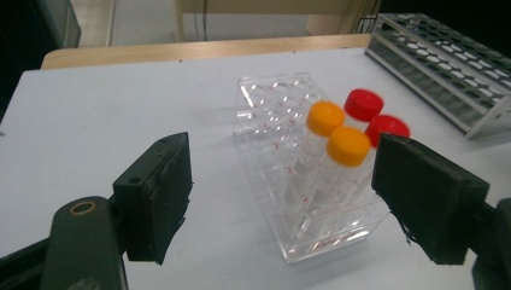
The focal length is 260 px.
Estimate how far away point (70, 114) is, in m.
0.29
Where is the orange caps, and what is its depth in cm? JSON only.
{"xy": [336, 132], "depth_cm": 14.3}
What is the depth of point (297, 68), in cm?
42.9
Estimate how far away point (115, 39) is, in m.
1.83
